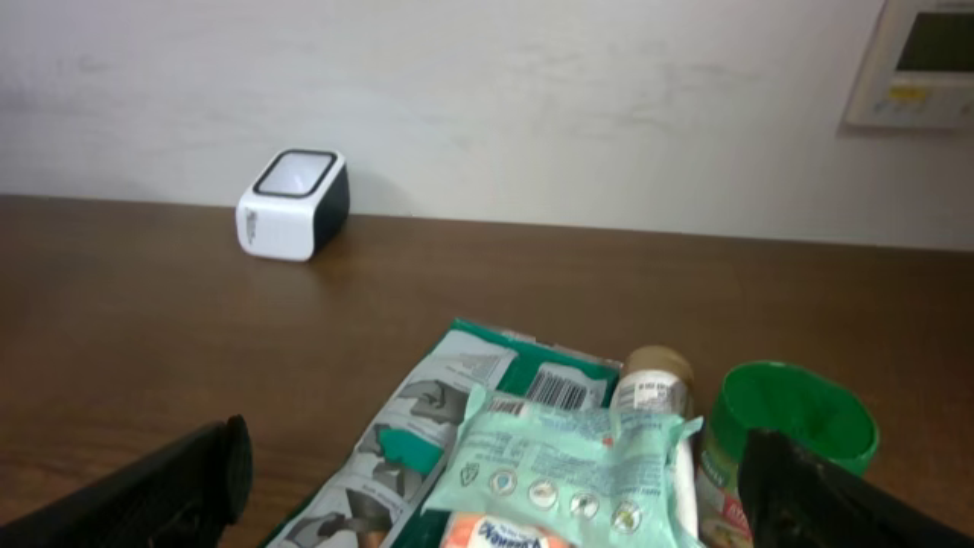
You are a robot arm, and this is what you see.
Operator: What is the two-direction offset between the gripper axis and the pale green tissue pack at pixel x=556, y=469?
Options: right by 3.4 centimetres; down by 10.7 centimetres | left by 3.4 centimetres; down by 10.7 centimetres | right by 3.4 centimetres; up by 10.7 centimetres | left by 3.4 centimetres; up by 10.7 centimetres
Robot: right by 3.4 centimetres; down by 10.7 centimetres
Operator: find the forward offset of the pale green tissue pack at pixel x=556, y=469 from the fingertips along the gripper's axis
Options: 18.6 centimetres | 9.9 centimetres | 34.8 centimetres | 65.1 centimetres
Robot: 9.9 centimetres
